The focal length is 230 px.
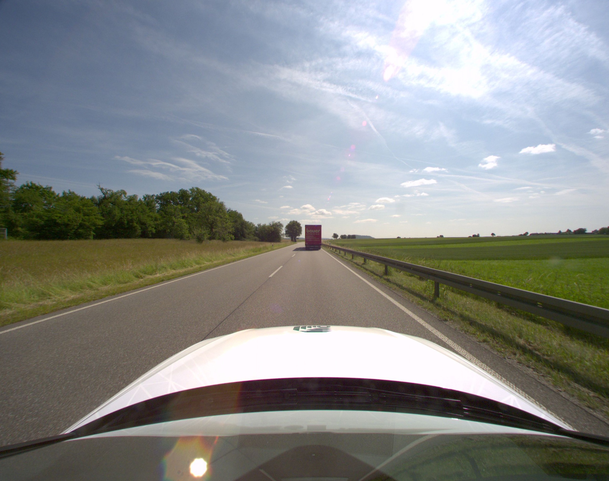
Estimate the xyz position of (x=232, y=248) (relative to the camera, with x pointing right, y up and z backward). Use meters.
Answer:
(-11.00, -1.39, -33.07)

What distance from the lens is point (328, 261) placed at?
16.6 metres

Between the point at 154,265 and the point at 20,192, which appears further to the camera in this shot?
the point at 20,192

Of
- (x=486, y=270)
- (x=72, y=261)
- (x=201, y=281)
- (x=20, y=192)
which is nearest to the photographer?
(x=201, y=281)

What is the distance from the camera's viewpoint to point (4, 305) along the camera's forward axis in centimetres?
597

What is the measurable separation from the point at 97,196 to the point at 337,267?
84180 mm

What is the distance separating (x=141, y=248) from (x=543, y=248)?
2883 inches

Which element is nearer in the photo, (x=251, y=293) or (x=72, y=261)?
(x=251, y=293)

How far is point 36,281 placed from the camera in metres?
7.41

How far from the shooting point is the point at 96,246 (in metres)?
26.8

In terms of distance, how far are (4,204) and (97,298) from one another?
7978cm

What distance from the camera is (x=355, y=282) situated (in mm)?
8098

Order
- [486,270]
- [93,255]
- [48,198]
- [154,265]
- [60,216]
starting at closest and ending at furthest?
1. [154,265]
2. [93,255]
3. [486,270]
4. [60,216]
5. [48,198]

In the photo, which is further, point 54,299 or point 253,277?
point 253,277

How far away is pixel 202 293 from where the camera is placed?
22.2 feet

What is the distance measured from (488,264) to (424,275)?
1187 inches

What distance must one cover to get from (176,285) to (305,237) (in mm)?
26581

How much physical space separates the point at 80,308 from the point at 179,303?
223 cm

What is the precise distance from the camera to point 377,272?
410 inches

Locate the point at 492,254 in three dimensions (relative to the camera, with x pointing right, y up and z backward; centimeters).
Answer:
(3143, -252, -3906)

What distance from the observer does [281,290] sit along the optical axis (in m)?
6.92

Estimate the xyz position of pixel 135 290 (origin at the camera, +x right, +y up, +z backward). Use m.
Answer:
(-5.65, -1.65, -7.43)

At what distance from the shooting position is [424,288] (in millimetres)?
6501
